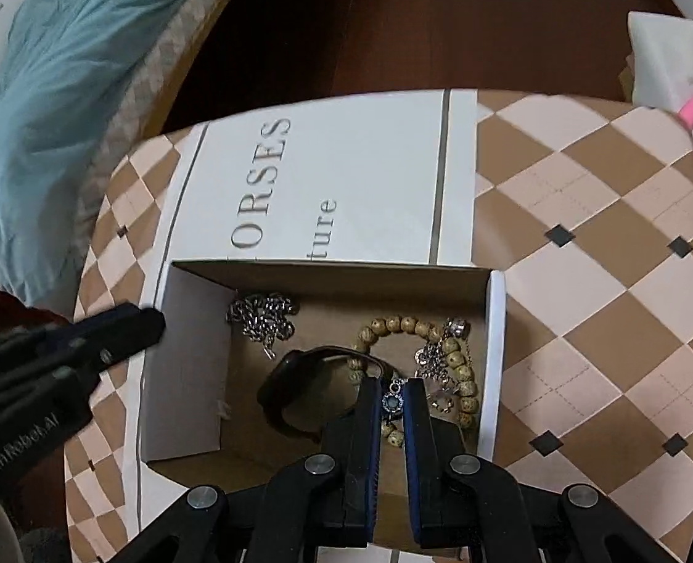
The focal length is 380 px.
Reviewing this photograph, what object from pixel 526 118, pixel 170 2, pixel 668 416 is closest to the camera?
pixel 668 416

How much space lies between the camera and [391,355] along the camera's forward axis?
8.41 inches

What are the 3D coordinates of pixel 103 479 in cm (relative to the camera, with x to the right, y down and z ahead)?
(-24.5, 18.7, 27.8)

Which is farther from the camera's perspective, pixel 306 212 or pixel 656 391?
pixel 306 212

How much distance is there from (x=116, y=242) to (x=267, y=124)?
19.6 centimetres

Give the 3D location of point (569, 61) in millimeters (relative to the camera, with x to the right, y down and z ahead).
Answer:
(519, -543, 687)

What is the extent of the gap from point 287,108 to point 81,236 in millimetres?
329

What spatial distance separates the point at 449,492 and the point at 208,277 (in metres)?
0.193

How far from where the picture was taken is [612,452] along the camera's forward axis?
0.155m

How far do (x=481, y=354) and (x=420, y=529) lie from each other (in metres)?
0.146

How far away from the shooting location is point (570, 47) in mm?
694

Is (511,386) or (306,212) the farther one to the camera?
(306,212)

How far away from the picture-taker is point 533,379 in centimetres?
18.3

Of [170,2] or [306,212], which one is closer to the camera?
[306,212]

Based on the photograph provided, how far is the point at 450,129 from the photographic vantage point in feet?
0.784

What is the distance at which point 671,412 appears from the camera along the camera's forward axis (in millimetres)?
146

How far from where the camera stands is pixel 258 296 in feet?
0.811

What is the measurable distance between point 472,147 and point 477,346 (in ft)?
0.423

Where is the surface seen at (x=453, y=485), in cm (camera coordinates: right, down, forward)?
(2.1, 4.3, 6.9)

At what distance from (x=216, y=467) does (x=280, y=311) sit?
0.352 ft

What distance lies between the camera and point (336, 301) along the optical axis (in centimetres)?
23.2

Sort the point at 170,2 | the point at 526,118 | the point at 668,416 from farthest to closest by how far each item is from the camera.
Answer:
the point at 170,2, the point at 526,118, the point at 668,416

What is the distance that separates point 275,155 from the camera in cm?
28.6
